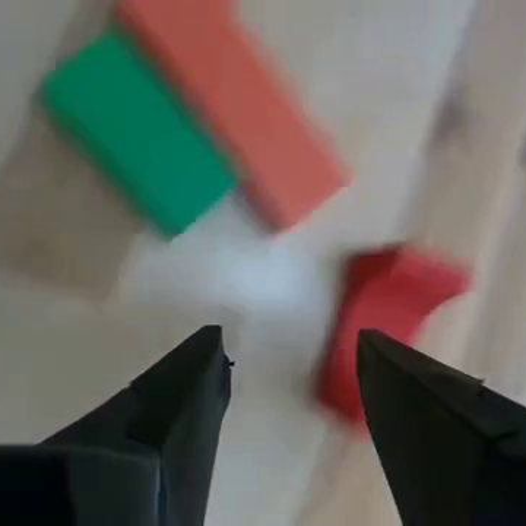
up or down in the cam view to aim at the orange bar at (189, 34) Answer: Up
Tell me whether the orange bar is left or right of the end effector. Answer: Left
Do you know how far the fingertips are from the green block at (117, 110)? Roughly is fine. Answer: Roughly 9 centimeters
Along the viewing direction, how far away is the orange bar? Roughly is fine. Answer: Roughly 15 centimeters
